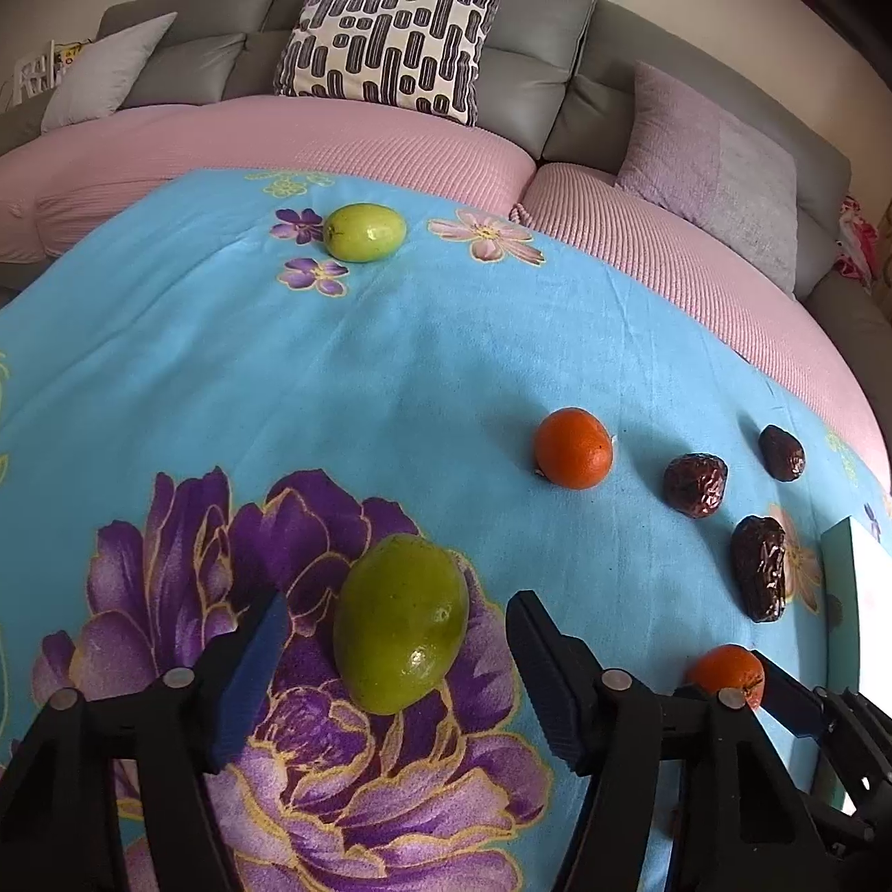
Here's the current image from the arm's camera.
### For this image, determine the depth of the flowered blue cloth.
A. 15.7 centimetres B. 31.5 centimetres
A. 15.7 centimetres

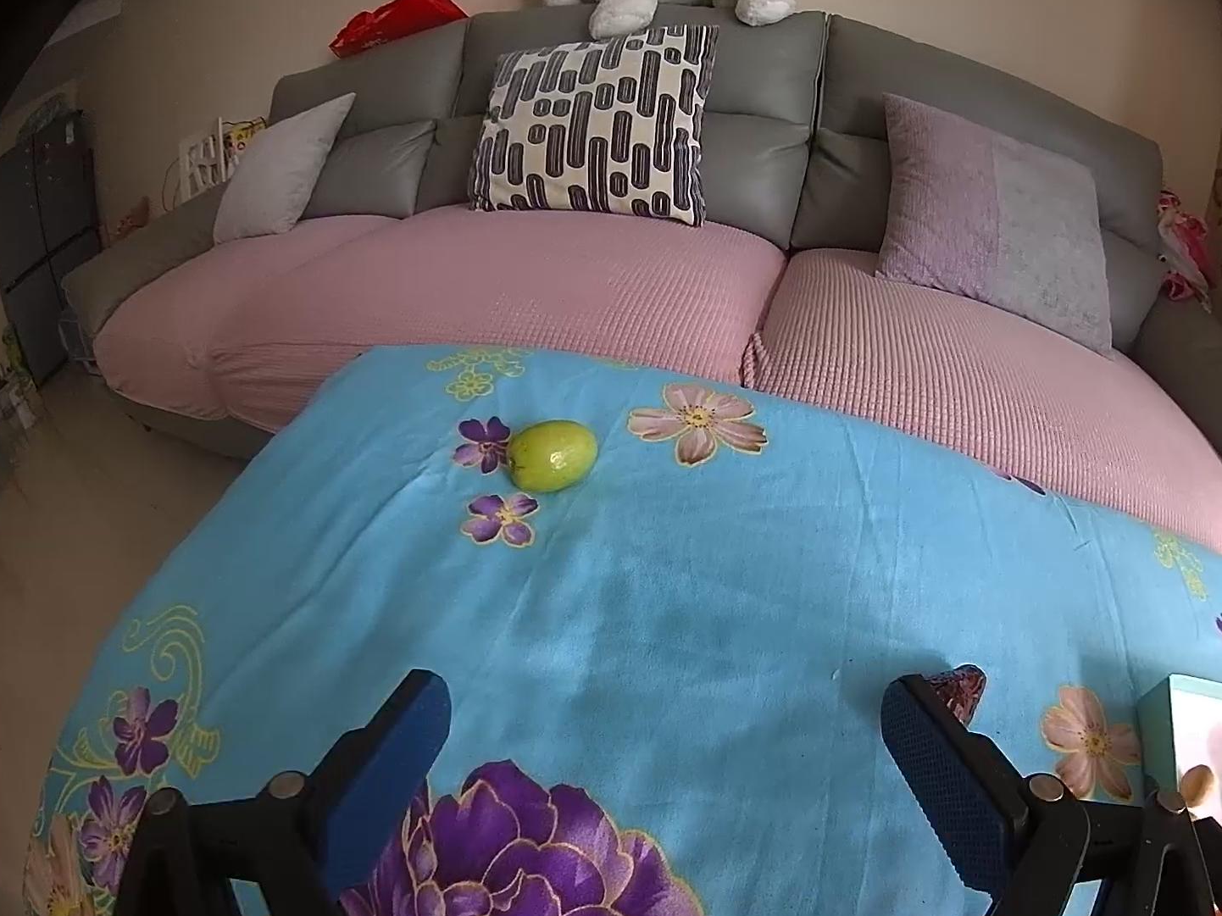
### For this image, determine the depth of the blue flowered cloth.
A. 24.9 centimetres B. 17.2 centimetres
B. 17.2 centimetres

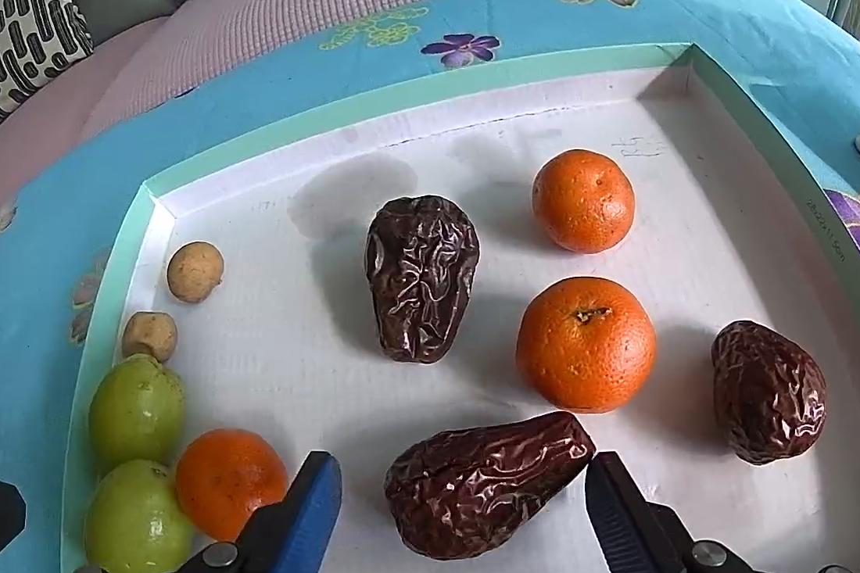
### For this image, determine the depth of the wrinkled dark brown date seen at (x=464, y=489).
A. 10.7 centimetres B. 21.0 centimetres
A. 10.7 centimetres

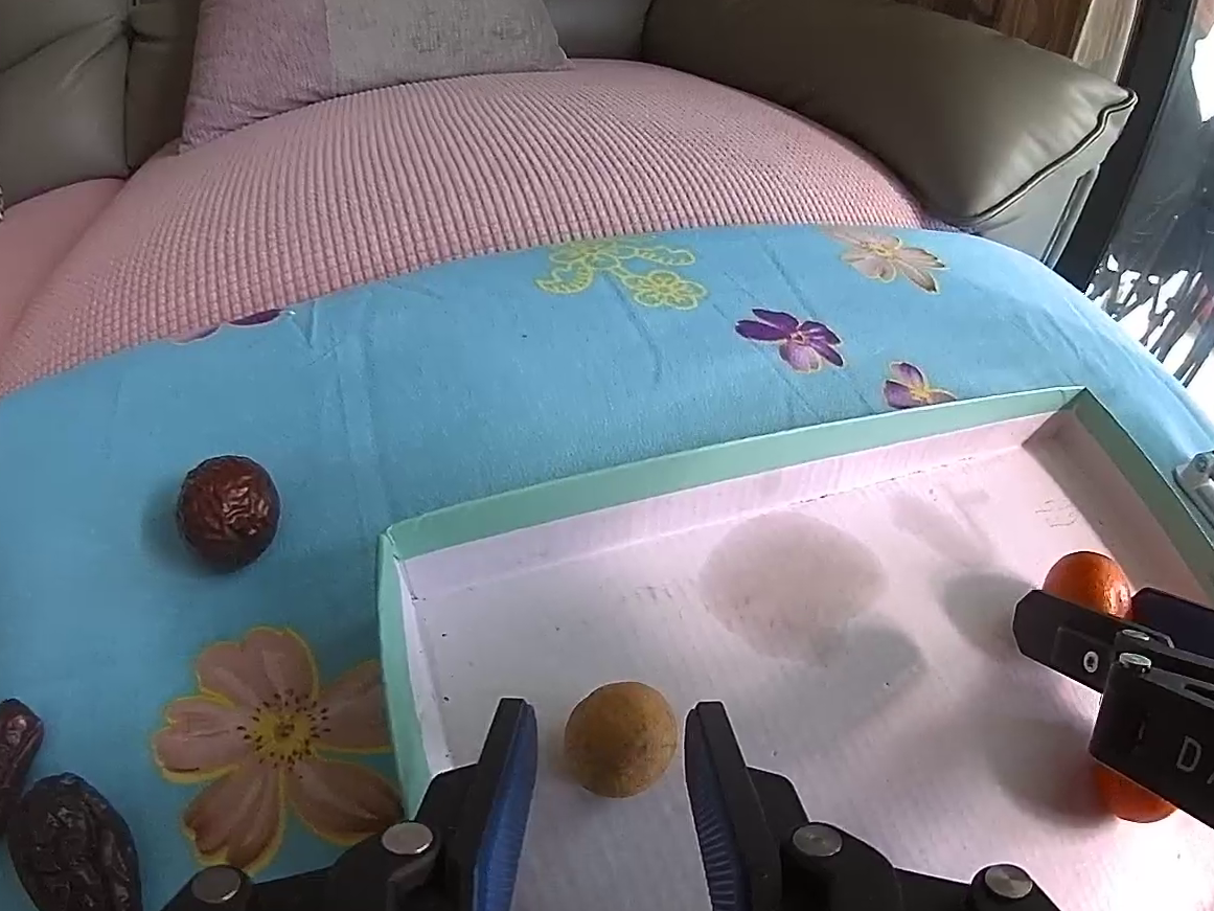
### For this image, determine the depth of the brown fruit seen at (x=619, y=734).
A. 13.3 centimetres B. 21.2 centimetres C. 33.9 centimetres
A. 13.3 centimetres

